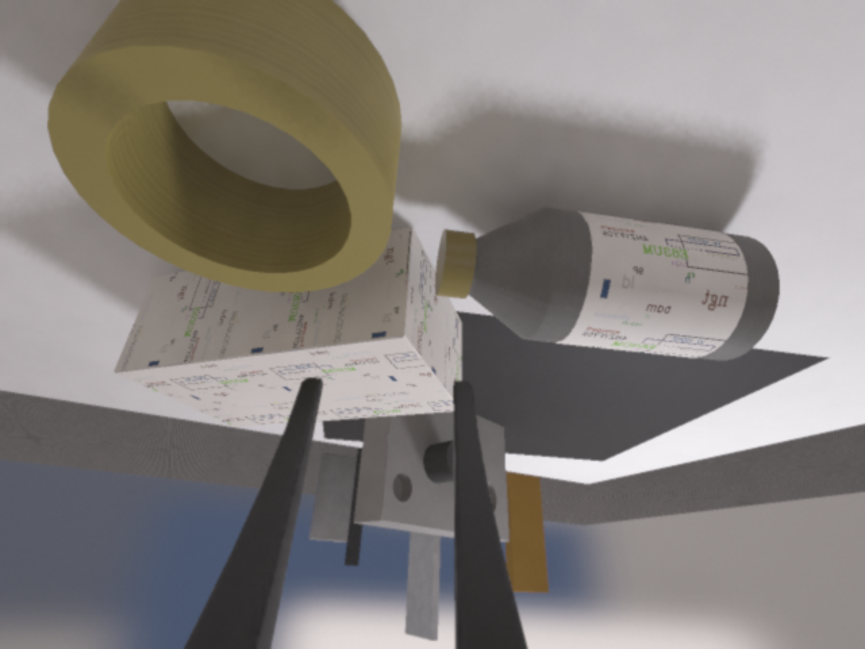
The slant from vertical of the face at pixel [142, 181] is 0°.
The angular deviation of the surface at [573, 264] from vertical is 27°.
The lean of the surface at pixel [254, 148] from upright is 90°.
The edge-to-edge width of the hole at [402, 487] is 2.2 cm.
